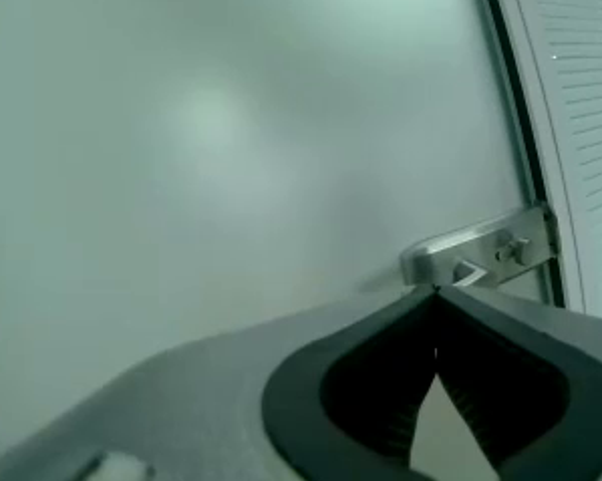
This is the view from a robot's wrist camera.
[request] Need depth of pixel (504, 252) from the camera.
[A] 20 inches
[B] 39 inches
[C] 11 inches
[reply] [C] 11 inches
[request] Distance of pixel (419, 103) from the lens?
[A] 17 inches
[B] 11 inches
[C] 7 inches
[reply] [B] 11 inches
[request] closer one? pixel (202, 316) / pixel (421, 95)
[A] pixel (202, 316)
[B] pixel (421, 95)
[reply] [B] pixel (421, 95)
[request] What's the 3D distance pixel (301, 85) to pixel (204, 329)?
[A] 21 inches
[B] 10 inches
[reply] [B] 10 inches
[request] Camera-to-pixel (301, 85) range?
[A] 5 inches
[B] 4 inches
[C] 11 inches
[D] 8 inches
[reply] [C] 11 inches
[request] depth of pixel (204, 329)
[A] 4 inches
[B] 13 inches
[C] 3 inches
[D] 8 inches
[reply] [B] 13 inches
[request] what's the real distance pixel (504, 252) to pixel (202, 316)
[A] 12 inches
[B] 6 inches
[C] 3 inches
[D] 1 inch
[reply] [A] 12 inches
